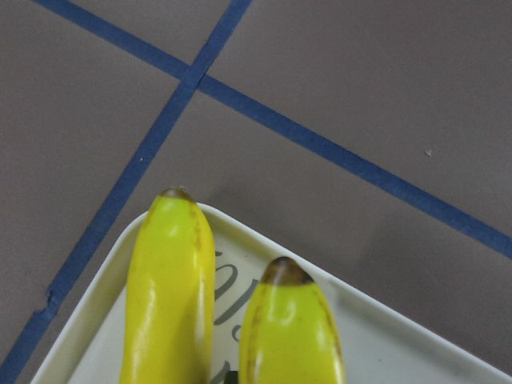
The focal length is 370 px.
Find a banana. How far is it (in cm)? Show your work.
Pixel: (171, 272)
Opposite edges: (126, 284), (213, 289)
Apparent size = √((213 − 126)² + (289 − 284)²) = 87 px
True size ≈ 3.4 cm
Depth = focal length × true size / apparent size = 370 × 3.4 / 87 = 14.5 cm
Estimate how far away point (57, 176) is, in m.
0.192
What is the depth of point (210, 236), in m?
0.161
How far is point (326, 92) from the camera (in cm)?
19.8
